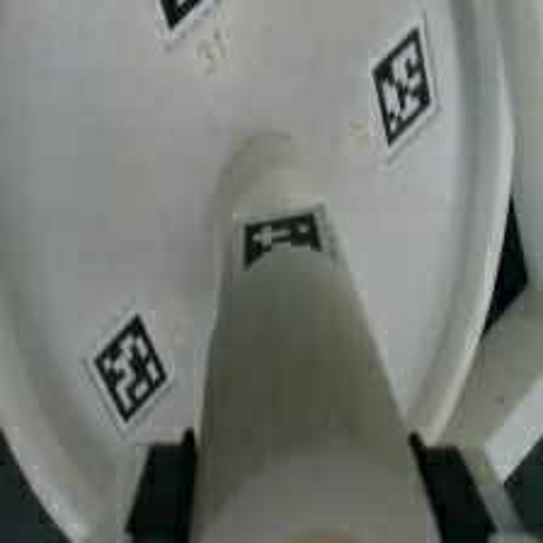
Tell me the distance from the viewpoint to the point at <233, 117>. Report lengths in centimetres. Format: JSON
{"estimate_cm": 14.3}
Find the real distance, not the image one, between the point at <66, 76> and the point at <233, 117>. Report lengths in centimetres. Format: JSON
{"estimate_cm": 5.6}
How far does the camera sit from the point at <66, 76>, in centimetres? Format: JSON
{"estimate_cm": 12.7}
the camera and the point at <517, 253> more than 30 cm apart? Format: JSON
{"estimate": false}
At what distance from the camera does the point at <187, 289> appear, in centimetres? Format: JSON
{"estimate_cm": 15.4}
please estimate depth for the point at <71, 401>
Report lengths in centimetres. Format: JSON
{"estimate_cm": 15.2}
